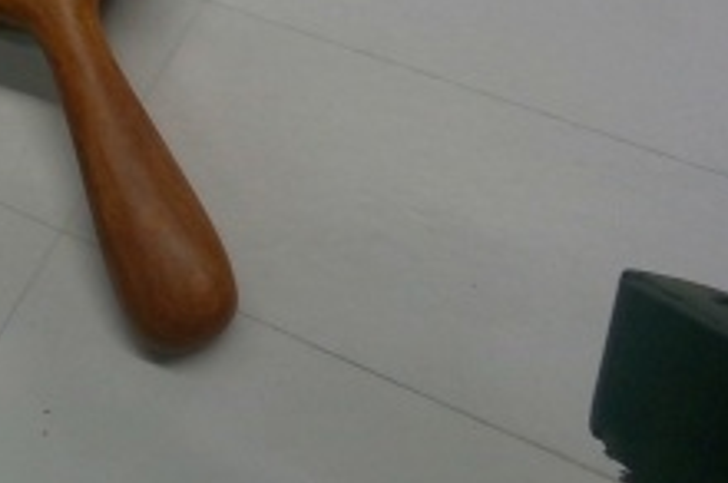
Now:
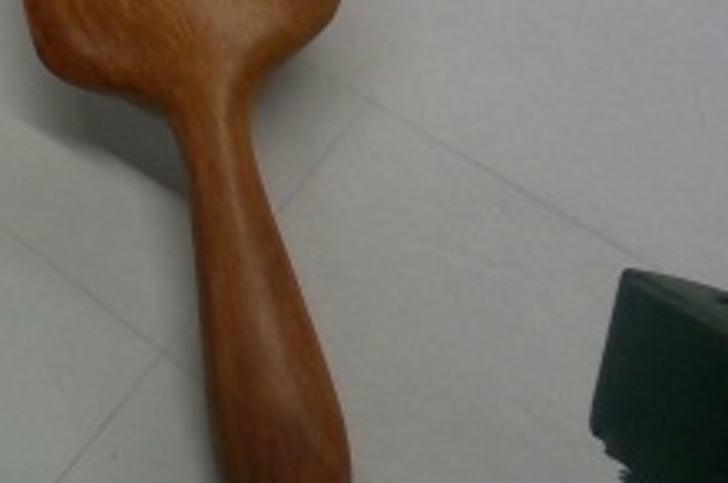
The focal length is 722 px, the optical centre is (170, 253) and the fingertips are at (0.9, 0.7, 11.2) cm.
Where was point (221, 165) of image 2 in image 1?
[78, 52]
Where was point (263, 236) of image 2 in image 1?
[123, 103]
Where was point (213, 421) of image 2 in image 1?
[110, 268]
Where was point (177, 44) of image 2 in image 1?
out of view
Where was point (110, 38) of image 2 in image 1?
out of view
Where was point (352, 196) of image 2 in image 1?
[203, 76]
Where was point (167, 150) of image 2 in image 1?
[37, 67]
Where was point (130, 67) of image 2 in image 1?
out of view
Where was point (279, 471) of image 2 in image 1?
[170, 284]
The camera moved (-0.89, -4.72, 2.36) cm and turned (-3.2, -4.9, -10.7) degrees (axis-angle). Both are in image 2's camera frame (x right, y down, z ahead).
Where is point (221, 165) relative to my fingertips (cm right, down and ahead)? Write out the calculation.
In image 1: (78, 52)
Lens distortion: small
With the camera's turn undone = (78, 52) rotated by (3.2, 4.9, 10.7) degrees = (182, 1)
Shift in y = 1 - 165 = -164 px
Pixels from centre = 1 - 253 = -252 px
Depth = (focal length * move down - pixels from centre * move ahead) / shift = (722 * (-4.72) - (-252) * 2.36) / (-164) = (-3407.84 - (-594.72)) / (-164) = -2813.12 / (-164) = 17.2 cm
Right of the camera = (x - centre x) * depth / focal length = (221 - 170) * 17.2 / 722 = 1.2 cm
Down from the camera = (y - centre y) * depth / focal length = (165 - 253) * 17.2 / 722 = -2.1 cm
Offset = (right, down, depth) - fingertips = (1.2, -2.1, 17.2) - (0.9, 0.7, 11.2) = (0.3, -2.8, 6.0) cm
Between the fingers? no
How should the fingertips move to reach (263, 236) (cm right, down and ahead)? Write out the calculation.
In image 1: (123, 103)
Lens distortion: small
With the camera's turn undone = (123, 103) rotated by (3.2, 4.9, 10.7) degrees = (217, 60)
Shift in y = 60 - 236 = -176 px
Pixels from centre = 60 - 253 = -193 px
Depth = (focal length * move down - pixels from centre * move ahead) / shift = (722 * (-4.72) - (-193) * 2.36) / (-176) = (-3407.84 - (-455.48)) / (-176) = -2952.36 / (-176) = 16.8 cm
Right of the camera = (x - centre x) * depth / focal length = (263 - 170) * 16.8 / 722 = 2.2 cm
Down from the camera = (y - centre y) * depth / focal length = (236 - 253) * 16.8 / 722 = -0.4 cm
Offset = (right, down, depth) - fingertips = (2.2, -0.4, 16.8) - (0.9, 0.7, 11.2) = (1.3, -1.1, 5.6) cm
Between the fingers? no
